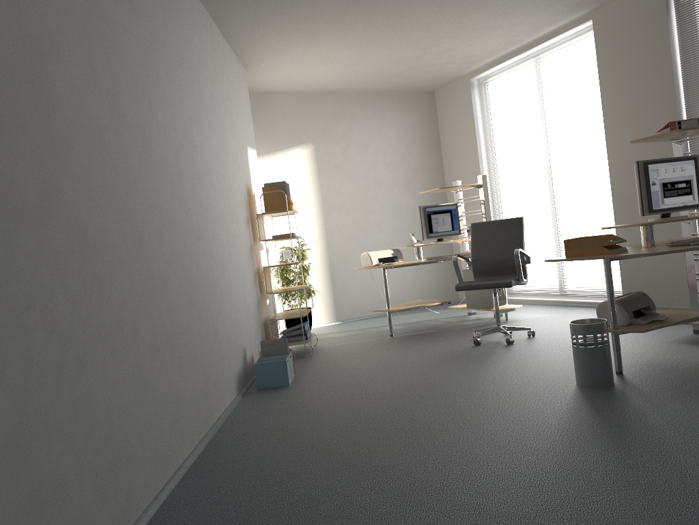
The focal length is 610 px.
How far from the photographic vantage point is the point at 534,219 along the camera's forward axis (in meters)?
7.39

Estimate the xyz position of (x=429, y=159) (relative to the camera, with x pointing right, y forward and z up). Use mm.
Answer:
(1119, 8517, 1445)

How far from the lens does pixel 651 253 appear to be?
3.42 metres

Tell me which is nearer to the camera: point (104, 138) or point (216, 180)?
point (104, 138)

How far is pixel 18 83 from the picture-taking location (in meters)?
1.88

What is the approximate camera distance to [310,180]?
7725mm

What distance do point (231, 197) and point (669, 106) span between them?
3.97m

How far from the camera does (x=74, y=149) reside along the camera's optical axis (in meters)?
2.20

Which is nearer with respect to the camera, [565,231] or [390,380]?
[390,380]

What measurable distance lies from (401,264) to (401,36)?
7.48 feet

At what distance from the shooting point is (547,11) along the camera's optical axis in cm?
586

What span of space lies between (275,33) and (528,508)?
4717 millimetres

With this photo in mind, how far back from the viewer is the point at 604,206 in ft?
21.1

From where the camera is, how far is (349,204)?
795cm

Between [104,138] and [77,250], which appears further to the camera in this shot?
[104,138]

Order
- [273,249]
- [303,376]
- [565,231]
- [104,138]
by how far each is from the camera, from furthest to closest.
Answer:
[273,249], [565,231], [303,376], [104,138]

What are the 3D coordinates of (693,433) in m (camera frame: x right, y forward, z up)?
(1.48, 2.61, -0.73)

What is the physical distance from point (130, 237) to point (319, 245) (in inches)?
203

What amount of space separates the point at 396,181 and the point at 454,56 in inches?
74.8

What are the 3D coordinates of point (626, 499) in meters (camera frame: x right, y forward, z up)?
(0.95, 2.08, -0.81)

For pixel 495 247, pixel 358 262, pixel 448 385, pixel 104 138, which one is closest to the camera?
pixel 104 138

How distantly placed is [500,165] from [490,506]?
19.8ft

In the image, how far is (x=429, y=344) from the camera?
216 inches
